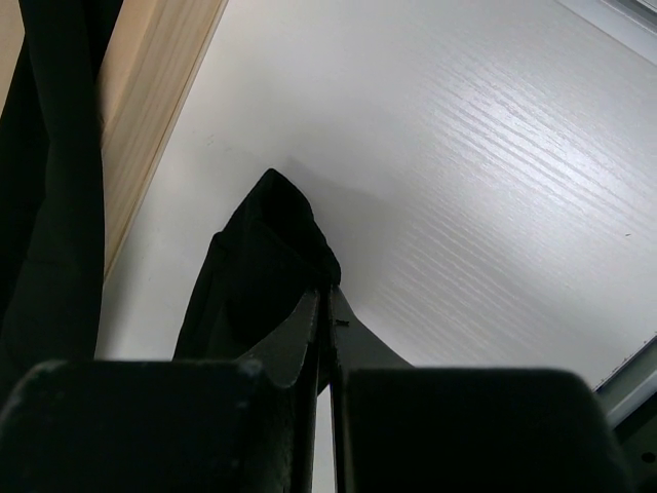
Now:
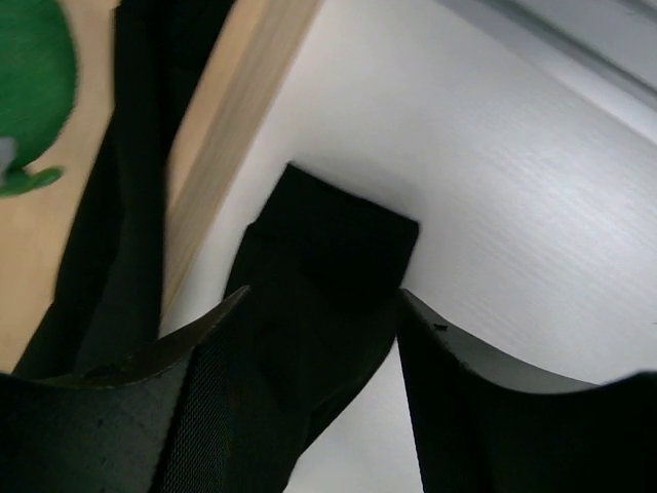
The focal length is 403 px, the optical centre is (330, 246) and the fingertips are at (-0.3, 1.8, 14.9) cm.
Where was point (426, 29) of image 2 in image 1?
out of view
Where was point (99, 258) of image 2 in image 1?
[25, 207]
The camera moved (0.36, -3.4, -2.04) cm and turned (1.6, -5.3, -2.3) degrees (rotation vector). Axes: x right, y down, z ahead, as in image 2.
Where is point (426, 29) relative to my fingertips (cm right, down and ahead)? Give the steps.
Same point in image 1: out of view, so can't triangulate
Depth ≈ 22.2 cm
Right of the camera ≈ 5.4 cm
Down from the camera ≈ -12.1 cm
From the fingertips = (right, down, depth) − fingertips = (5.4, -12.1, 22.2) − (-0.3, 1.8, 14.9) = (5.7, -13.9, 7.3) cm
Between the fingers? no
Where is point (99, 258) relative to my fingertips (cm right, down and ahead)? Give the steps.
Same point in image 1: (25, 207)
Lens distortion: small
With the camera's turn undone = (25, 207) rotated by (-1.6, 5.3, 2.3) degrees = (82, 210)
Shift in y = 210 − 258 = -48 px
Pixels from centre = 210 − 246 = -36 px
Depth = (focal length × move down − pixels from centre × move ahead) ÷ shift = (403 × (-3.4) − (-36) × (-2.04)) ÷ (-48) = (-1370.2 − 73.44) ÷ (-48) = -1443.64 ÷ (-48) = 30.1 cm
Right of the camera ≈ -17.5 cm
Down from the camera ≈ 0.9 cm
From the fingertips = (right, down, depth) − fingertips = (-17.5, 0.9, 30.1) − (-0.3, 1.8, 14.9) = (-17.2, -0.9, 15.2) cm
Between the fingers? no
